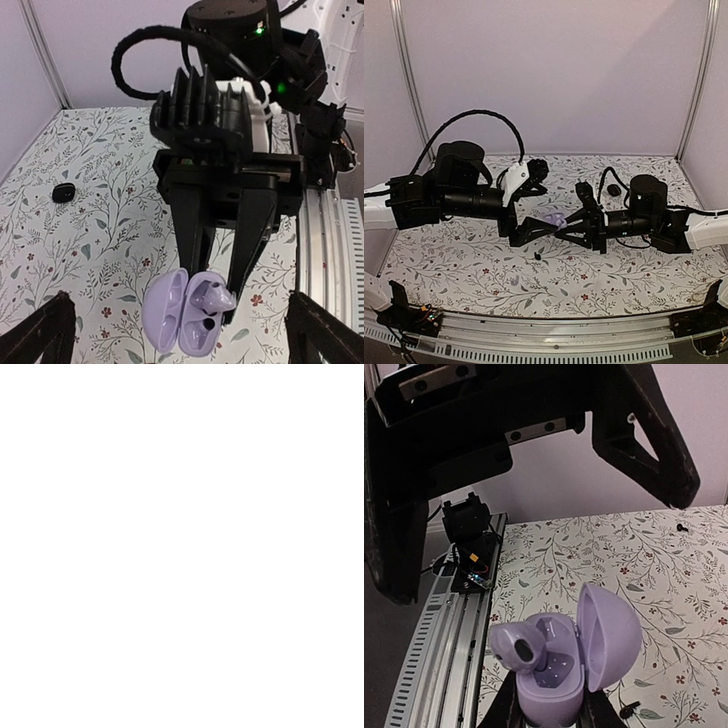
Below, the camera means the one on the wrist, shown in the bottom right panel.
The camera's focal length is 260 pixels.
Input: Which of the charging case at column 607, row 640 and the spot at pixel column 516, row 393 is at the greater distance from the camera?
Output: The spot at pixel column 516, row 393.
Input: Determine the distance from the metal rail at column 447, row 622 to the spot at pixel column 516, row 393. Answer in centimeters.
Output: 39.2 cm.
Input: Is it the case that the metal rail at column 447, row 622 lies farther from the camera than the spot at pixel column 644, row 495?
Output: No.
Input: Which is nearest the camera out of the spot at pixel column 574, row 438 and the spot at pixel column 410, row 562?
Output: The spot at pixel column 410, row 562.
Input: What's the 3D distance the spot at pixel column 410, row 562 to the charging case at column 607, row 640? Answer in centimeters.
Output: 6.6 cm.
